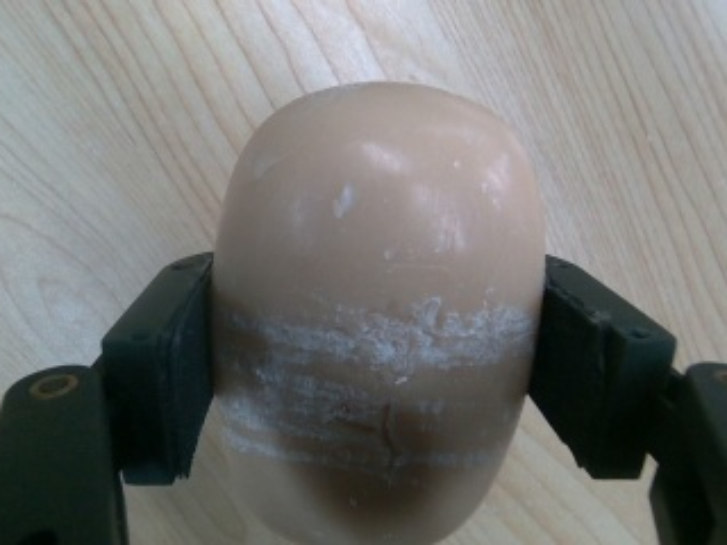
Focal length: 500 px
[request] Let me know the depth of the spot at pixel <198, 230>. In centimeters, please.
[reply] Somewhere near 13.7 centimeters.
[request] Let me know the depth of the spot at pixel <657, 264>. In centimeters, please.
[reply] Somewhere near 15.7 centimeters.
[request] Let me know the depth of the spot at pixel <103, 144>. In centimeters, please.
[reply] Somewhere near 12.8 centimeters.
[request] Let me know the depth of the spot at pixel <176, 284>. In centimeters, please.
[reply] Somewhere near 7.8 centimeters.
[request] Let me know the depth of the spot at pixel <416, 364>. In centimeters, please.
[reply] Somewhere near 6.9 centimeters.
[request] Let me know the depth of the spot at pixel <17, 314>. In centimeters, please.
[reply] Somewhere near 13.5 centimeters.
